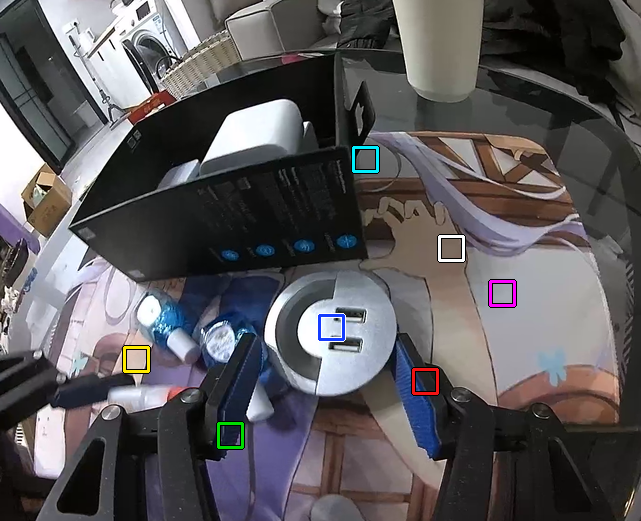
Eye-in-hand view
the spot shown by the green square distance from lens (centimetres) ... 6.8
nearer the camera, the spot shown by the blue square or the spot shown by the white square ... spot shown by the blue square
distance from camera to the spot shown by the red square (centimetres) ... 8.0
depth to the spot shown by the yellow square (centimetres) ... 15.4
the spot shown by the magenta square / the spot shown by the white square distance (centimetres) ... 3.8
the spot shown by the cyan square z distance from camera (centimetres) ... 19.8
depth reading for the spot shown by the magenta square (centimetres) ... 12.5
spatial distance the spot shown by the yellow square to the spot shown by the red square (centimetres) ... 17.5
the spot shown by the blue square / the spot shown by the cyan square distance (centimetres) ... 13.2
